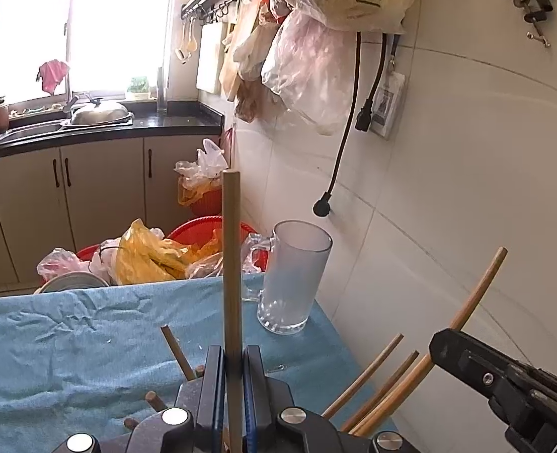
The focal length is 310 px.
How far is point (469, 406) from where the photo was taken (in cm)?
33.8

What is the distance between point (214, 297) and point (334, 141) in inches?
15.84

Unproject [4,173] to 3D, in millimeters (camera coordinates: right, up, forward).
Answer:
(-1143, 291, 929)

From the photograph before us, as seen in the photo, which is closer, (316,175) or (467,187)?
(467,187)

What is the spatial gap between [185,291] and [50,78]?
143.3cm

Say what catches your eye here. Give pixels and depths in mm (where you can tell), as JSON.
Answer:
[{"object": "red basin", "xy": [196, 237], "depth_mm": 900}, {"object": "upright chopstick", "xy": [230, 267], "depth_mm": 104}, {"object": "clear glass mug", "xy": [292, 282]}, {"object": "white tiled wall", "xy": [488, 166], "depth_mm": 335}, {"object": "bright window", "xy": [86, 15]}]

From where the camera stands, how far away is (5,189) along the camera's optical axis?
0.96 m

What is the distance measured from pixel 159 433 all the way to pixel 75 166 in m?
1.36

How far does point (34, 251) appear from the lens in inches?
45.28

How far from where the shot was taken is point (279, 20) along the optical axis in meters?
0.57

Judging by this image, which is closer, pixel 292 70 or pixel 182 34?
pixel 292 70

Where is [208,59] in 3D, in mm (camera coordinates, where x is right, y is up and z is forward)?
(-304, 828, 1326)

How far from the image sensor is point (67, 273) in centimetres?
67.5

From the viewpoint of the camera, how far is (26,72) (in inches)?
47.07

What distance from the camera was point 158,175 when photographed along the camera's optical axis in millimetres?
1289

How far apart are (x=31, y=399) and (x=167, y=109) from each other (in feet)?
5.34

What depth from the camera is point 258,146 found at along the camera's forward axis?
0.98 metres

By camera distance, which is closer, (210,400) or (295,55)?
(210,400)
